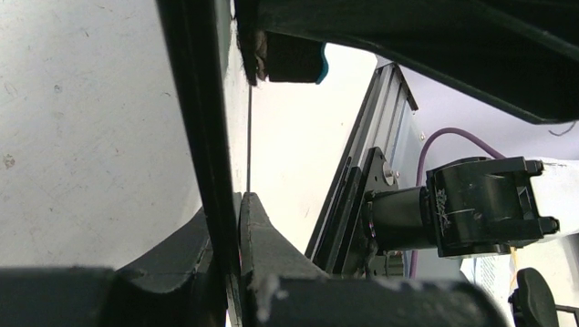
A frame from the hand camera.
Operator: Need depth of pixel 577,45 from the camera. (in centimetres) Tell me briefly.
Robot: The distance between the lens and pixel 577,45 is 7.3 centimetres.
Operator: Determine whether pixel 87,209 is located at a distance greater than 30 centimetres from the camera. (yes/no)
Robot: no
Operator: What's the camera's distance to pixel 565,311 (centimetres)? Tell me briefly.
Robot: From the viewpoint of this photo, pixel 565,311 is 213.9 centimetres away.
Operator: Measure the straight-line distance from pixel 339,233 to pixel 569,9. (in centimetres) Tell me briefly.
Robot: A string stretched from pixel 339,233 to pixel 569,9 would measure 31.8 centimetres.
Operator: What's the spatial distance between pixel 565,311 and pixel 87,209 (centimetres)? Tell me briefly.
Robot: The estimated distance from pixel 87,209 to pixel 565,311 is 256.0 centimetres.
